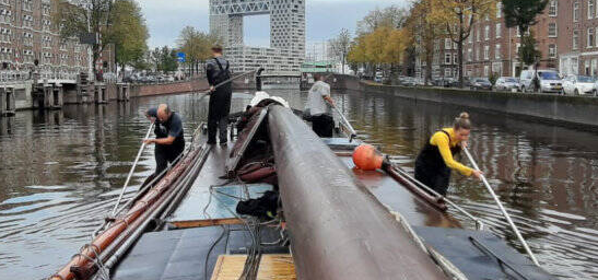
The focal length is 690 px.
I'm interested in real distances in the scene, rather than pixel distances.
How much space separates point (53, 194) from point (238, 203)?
23.6 ft

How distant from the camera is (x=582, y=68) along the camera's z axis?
54411 millimetres

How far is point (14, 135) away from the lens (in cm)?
2449

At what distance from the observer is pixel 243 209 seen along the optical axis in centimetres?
587

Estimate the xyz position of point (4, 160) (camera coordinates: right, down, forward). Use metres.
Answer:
(-7.32, 0.50, 17.06)

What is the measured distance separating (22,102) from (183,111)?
995 centimetres

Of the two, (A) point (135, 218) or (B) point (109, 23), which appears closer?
(A) point (135, 218)

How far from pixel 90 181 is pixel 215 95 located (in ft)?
13.5

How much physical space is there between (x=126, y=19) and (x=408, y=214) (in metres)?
60.0

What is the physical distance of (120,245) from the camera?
199 inches

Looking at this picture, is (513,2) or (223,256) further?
(513,2)

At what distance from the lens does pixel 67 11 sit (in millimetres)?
61406

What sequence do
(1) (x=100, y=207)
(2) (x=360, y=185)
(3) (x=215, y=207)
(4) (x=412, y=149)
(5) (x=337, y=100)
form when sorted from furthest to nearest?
(5) (x=337, y=100)
(4) (x=412, y=149)
(1) (x=100, y=207)
(3) (x=215, y=207)
(2) (x=360, y=185)

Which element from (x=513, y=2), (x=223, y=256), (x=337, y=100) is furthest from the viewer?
(x=337, y=100)

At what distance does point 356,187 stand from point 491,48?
245ft

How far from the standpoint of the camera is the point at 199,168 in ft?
30.1

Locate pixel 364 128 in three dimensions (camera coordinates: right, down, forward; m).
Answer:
(2.51, -0.44, 26.39)

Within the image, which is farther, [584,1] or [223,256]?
[584,1]

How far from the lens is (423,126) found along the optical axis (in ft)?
93.2

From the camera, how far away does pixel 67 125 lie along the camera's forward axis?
1157 inches

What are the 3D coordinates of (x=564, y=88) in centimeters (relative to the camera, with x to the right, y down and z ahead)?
(1519, -297, 3954)

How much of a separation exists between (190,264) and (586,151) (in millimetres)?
17398

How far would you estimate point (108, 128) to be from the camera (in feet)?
90.0
